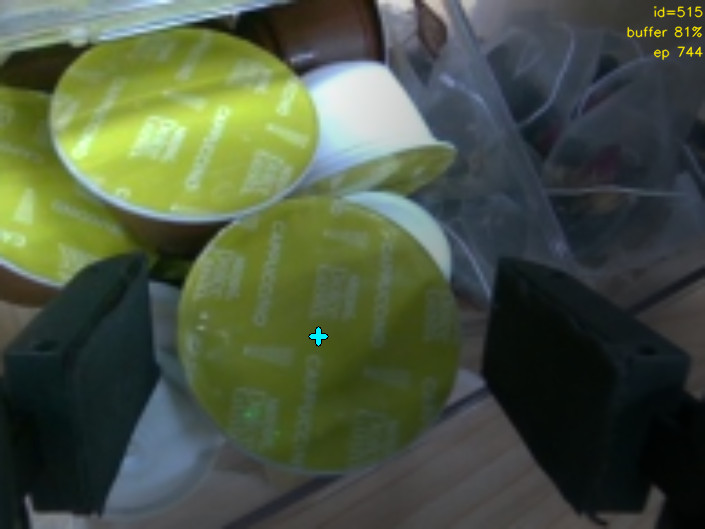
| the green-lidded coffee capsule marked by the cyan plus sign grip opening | 5.3 centimetres |
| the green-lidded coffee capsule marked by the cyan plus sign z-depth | 10.1 centimetres |
